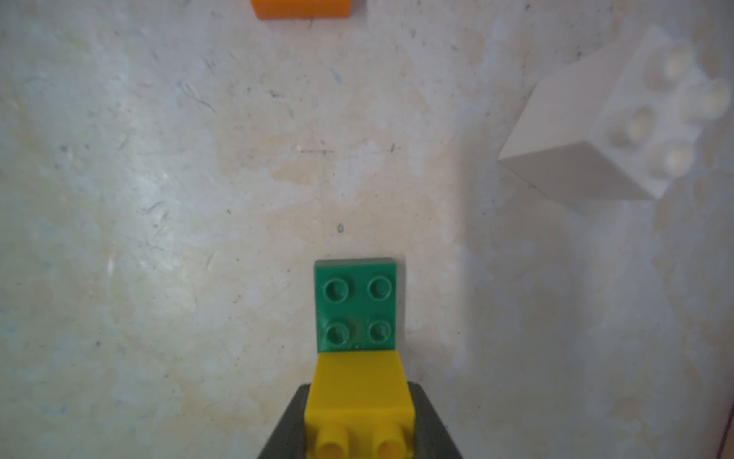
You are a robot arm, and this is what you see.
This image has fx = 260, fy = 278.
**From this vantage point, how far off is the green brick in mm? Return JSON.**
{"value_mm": 95}

